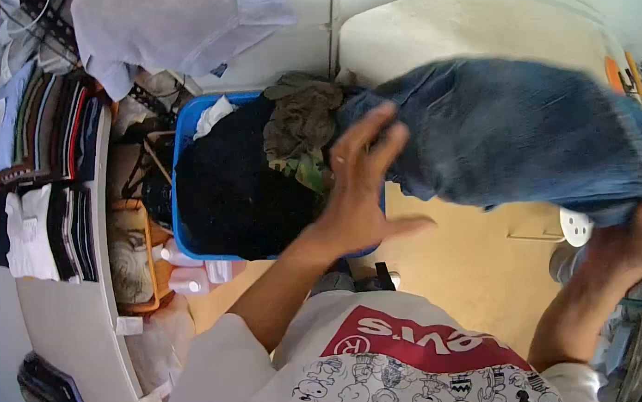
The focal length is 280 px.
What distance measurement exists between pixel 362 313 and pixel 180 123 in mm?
649

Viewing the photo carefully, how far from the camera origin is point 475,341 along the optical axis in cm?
22.9

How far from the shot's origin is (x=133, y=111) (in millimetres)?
768

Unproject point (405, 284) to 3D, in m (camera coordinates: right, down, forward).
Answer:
(0.407, 0.416, 1.316)

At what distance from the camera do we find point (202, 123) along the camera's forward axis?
0.72 m

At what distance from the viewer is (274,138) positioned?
0.60 metres

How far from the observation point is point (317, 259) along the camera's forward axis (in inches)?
12.73

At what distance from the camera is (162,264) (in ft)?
3.11

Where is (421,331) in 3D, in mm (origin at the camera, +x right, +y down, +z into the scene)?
(100, 137, 260)

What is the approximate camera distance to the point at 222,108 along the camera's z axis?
682 millimetres

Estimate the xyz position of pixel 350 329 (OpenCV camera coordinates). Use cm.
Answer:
(2.5, 12.0, 24.6)

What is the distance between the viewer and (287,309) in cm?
33.3

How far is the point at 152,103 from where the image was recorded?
2.427 ft
